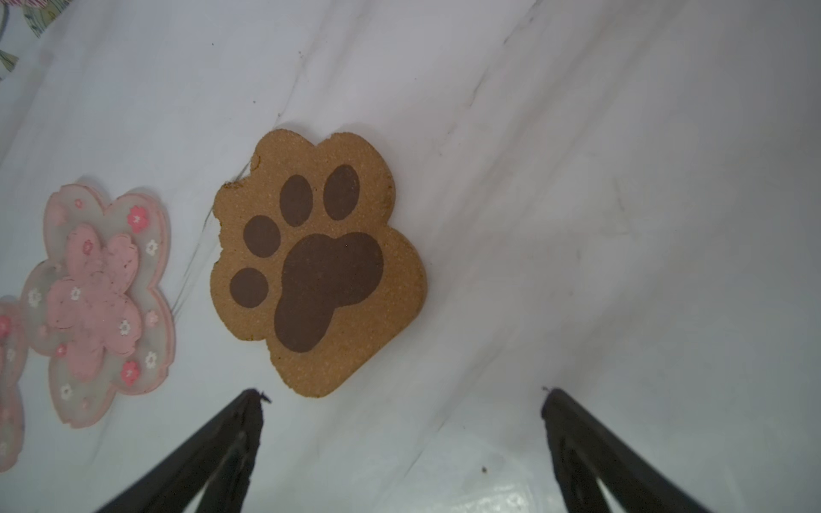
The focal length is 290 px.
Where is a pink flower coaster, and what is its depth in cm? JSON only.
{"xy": [95, 312], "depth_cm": 19.4}
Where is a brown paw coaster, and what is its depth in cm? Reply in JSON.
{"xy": [320, 285], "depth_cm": 14.4}
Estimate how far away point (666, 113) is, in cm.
10.7
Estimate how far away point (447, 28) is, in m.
0.135
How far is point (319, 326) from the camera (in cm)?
14.3
